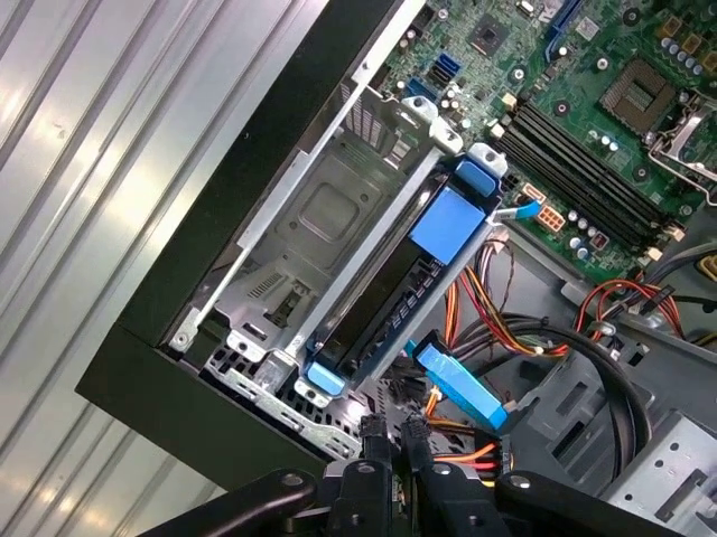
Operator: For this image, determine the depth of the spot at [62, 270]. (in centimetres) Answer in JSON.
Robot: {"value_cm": 35.1}
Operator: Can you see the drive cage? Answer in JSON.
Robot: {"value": true}
